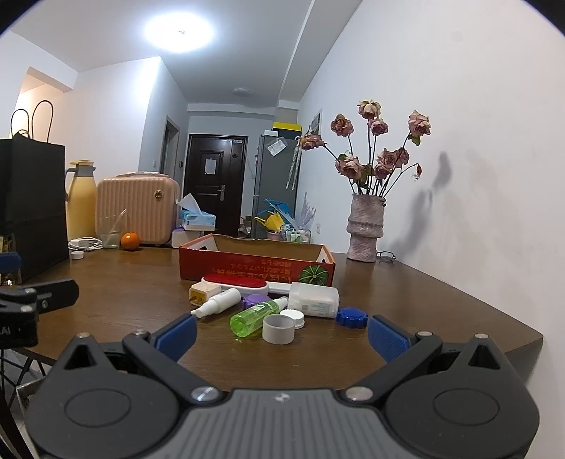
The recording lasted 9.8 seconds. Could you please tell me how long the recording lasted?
9.8 seconds.
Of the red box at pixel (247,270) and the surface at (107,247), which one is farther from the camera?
surface at (107,247)
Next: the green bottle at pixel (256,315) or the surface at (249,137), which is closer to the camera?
green bottle at pixel (256,315)
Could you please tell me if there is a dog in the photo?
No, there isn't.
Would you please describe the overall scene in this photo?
A wooden table in a white-walled room holds an assortment of items, including a red open-topped box, a green bottle and several small containers. A vase of dried-looking flowers stands on the right, and a suitcase and a yellow jug are on the left. A dark door is visible in the background, and black gripper parts with blue pads are in the foreground.
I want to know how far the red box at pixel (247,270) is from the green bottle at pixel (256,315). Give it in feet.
0.6
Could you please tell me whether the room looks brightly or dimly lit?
Brightly lit.
